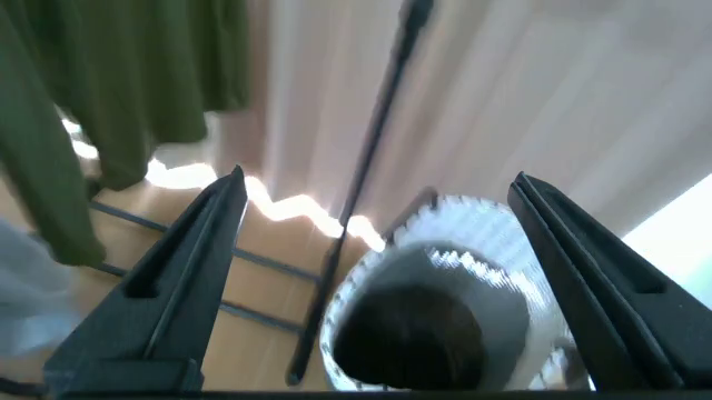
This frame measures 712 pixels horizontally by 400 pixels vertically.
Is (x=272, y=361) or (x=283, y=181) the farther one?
(x=283, y=181)

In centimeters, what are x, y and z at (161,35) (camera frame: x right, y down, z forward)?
(-34.1, -29.4, 62.8)

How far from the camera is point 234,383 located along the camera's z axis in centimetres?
78.4

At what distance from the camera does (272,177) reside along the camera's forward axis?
112.8 centimetres

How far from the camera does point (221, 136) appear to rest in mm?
1019

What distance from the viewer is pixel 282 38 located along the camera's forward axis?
785 mm

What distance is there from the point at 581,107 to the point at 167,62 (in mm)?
883

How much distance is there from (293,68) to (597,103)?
699 mm

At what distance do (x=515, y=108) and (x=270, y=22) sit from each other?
583 mm

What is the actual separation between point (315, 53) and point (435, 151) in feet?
1.296

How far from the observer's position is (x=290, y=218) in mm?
1072

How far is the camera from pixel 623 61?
732 mm

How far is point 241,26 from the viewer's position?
0.756 m

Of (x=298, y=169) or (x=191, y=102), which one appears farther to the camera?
(x=298, y=169)

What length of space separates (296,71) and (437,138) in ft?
1.279

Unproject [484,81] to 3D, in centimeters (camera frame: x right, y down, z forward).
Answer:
(28.7, -26.8, 80.3)

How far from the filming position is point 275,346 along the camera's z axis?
2.779 ft

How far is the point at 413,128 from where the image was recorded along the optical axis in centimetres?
92.2

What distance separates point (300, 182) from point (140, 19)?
24.40 inches

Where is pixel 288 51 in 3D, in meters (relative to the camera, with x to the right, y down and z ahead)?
(-0.150, -0.337, 0.806)

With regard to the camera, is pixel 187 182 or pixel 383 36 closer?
pixel 383 36
